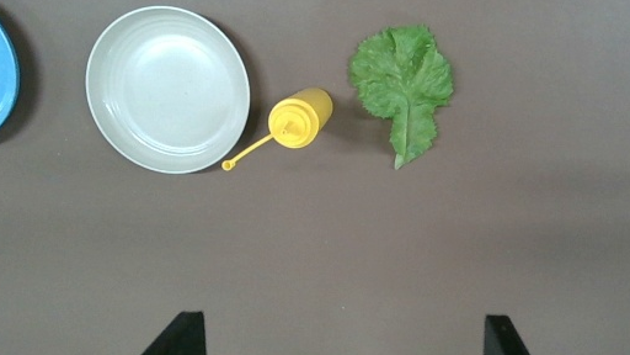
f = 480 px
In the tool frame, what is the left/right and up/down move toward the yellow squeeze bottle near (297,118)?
left 6.3 centimeters, then up 5.8 centimeters
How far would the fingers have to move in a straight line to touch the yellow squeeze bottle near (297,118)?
29.2 centimeters
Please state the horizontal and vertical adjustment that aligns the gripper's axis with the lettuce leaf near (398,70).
right 3.5 centimeters, then up 10.9 centimeters
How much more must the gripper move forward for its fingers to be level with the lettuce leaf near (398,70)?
41.0 centimeters
